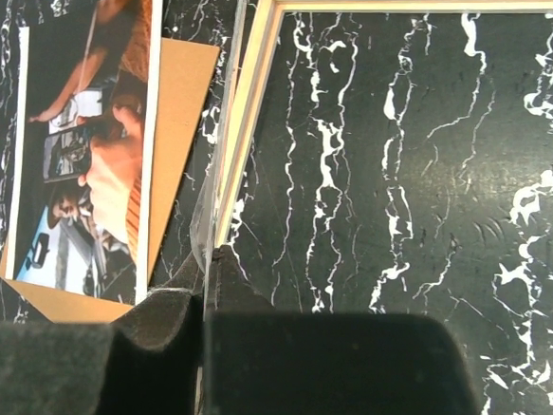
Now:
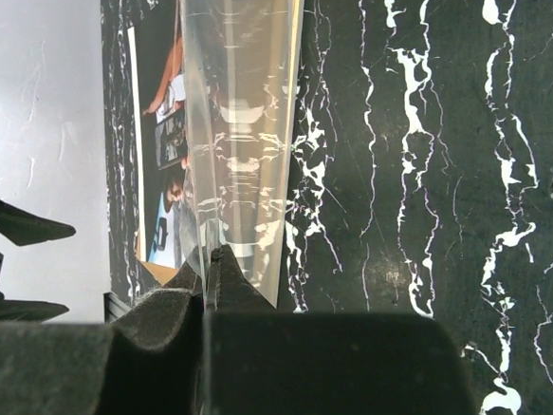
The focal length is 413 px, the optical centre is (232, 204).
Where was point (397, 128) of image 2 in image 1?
[313, 181]
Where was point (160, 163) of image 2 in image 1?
[48, 176]
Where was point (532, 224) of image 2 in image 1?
[407, 264]
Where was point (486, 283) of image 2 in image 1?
[372, 306]
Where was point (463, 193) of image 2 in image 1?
[361, 237]
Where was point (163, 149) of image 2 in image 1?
[54, 162]
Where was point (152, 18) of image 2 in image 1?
[55, 25]
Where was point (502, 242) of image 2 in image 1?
[386, 276]
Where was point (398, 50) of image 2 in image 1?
[319, 121]
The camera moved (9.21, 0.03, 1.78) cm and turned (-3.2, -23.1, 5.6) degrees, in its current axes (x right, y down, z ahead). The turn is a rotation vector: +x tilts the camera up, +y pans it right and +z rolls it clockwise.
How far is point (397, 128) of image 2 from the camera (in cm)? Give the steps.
Same point in image 1: (313, 181)
Lens distortion: small
With the camera's turn undone = (313, 181) rotated by (3.2, 23.1, -5.6) degrees = (509, 132)
Shift in x = 509 - 397 = 112 px
Pixels from centre = 509 - 232 = 277 px
Depth = (focal length · move right - pixels from centre · move ahead) / shift = (413 · 9.21 - 277 · 1.78) / 112 = (3803.73 - 493.06) / 112 = 3310.67 / 112 = 29.6 cm
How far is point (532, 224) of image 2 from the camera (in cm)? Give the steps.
Same point in image 1: (407, 264)
Lens distortion: small
With the camera's turn undone = (407, 264) rotated by (3.2, 23.1, -5.6) degrees = (664, 223)
Shift in x = 664 - 532 = 132 px
Pixels from centre = 664 - 232 = 432 px
Depth = (focal length · move right - pixels from centre · move ahead) / shift = (413 · 9.21 - 432 · 1.78) / 132 = (3803.73 - 768.96) / 132 = 3034.77 / 132 = 23.0 cm
